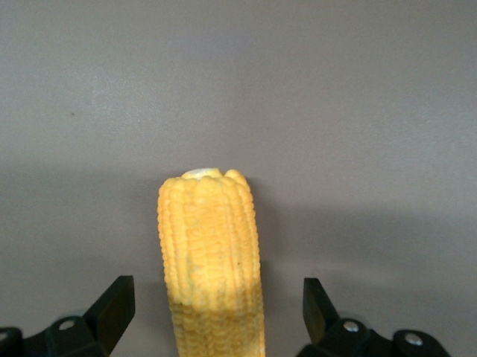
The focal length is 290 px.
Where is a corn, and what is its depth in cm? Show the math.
Location: (206, 213)
Edge pixels: (164, 269), (258, 260)
Span in pixels = sqrt((258 - 164)**2 + (269 - 260)**2) = 94 px
Real span ~ 4.8 cm
Distance from the camera = focal length * real span / span in pixels = 290 * 4.8 / 94 = 14.8 cm
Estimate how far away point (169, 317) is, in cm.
18.5
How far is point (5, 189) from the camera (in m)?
0.184
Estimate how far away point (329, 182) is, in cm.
17.7
